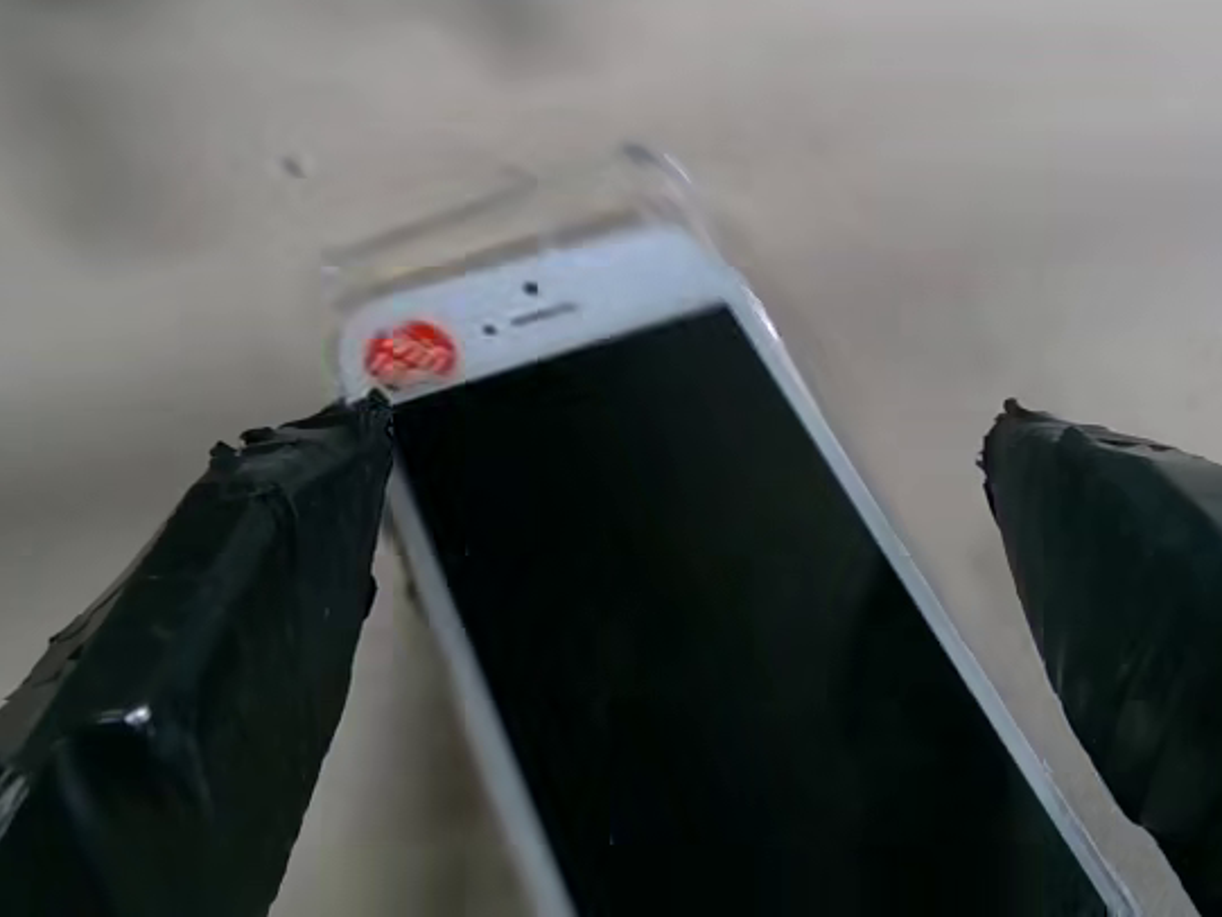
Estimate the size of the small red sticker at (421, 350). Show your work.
Actual size ~ 1.2 cm
Opposite edges: (367, 364), (453, 342)
Apparent size = sqrt((453 - 367)**2 + (364 - 342)**2) = 89 px
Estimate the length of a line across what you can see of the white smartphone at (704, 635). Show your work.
Actual size ~ 5.9 cm
Opposite edges: (484, 773), (887, 522)
Apparent size = sqrt((887 - 484)**2 + (773 - 522)**2) = 475 px
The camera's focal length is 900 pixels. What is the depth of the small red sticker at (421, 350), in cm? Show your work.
Depth = focal length * actual size / apparent size = 900 * 1.2 / 89 = 12.1 cm
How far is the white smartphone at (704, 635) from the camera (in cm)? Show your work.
Depth = focal length * actual size / apparent size = 900 * 5.9 / 475 = 11.2 cm
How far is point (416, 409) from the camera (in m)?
0.122
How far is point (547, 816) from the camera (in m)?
0.096
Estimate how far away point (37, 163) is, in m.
0.139
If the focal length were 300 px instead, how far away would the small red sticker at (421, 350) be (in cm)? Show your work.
Depth = focal length * actual size / apparent size = 300 * 1.2 / 89 = 4.0 cm
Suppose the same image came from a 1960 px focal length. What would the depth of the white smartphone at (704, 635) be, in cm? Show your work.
Depth = focal length * actual size / apparent size = 1960 * 5.9 / 475 = 24.3 cm
